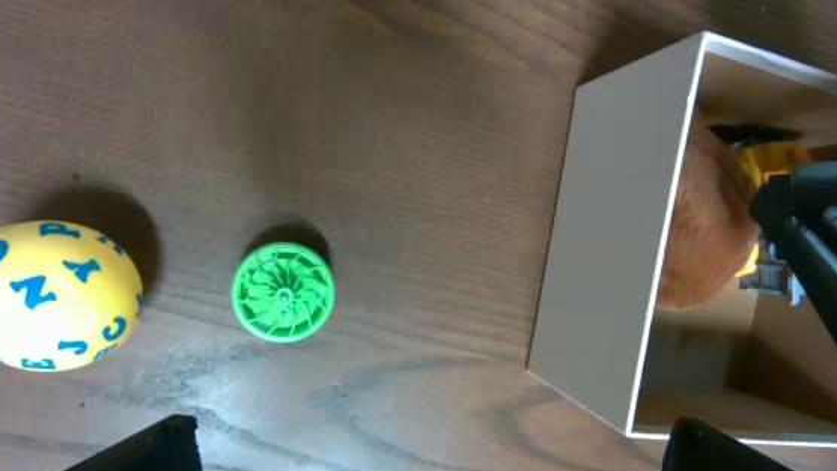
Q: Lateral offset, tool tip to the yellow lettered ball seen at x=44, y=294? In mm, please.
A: left: 147 mm
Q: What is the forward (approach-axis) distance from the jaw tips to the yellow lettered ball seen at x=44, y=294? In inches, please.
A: 3.7 in
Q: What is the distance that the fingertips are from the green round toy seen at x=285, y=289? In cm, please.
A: 17.1 cm
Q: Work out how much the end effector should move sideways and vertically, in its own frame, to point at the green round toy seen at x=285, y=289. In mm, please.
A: left: 71 mm, down: 45 mm
